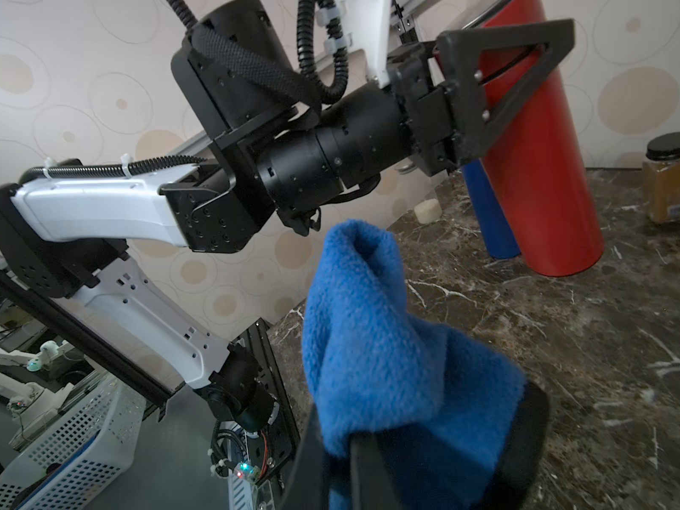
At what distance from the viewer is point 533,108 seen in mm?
182

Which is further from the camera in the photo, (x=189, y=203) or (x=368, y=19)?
(x=189, y=203)

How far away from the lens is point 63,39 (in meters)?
0.513

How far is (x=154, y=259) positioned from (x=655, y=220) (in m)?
0.913

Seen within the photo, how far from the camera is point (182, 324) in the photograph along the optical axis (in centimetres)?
39.2

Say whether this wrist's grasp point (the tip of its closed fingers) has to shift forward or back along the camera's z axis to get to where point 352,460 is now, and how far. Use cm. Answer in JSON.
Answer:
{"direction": "back", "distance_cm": 2.8}

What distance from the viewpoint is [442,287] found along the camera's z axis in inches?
20.94

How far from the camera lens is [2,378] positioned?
3.173ft

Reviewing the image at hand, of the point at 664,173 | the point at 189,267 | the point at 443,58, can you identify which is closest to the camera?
the point at 443,58

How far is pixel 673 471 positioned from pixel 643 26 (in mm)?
554

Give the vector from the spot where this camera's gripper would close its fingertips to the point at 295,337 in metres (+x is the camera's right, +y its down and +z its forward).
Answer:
(-0.102, 0.124, 0.556)

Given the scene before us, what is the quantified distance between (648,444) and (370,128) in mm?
359

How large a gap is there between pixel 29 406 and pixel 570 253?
60.39 inches

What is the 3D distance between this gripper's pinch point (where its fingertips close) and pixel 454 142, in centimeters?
15.0

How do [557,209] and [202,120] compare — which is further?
[557,209]

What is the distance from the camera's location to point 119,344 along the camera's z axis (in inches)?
26.47

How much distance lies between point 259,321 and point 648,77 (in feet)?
2.947

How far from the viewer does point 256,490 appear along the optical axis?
0.417m

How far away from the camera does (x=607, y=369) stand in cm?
31.2

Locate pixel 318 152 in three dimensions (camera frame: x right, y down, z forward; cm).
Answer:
(-1.4, -6.4, 19.1)

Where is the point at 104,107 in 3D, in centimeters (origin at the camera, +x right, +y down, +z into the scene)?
(-46.2, -27.0, 55.9)

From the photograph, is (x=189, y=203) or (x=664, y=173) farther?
(x=664, y=173)

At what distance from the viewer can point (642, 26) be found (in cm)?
42.4

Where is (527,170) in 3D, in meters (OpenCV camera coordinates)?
(0.137, -0.058, 0.207)

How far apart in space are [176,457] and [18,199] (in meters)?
0.505

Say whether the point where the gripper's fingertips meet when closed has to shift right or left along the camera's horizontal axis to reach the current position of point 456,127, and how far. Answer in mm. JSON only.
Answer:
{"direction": "right", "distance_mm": 67}

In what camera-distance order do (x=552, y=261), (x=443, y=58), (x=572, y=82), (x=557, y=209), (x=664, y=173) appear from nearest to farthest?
(x=443, y=58)
(x=557, y=209)
(x=552, y=261)
(x=664, y=173)
(x=572, y=82)
